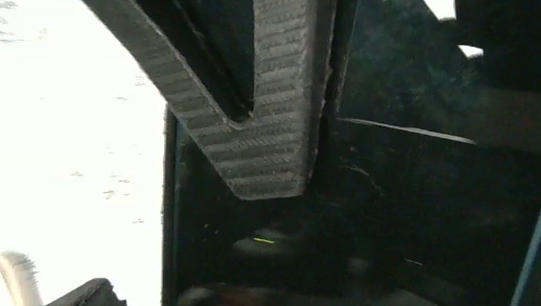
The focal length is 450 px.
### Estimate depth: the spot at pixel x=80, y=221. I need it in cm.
Approx. 24.2 centimeters

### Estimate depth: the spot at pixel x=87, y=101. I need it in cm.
Approx. 25.4 centimeters

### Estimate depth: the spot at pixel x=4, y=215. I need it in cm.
Approx. 24.3 centimeters

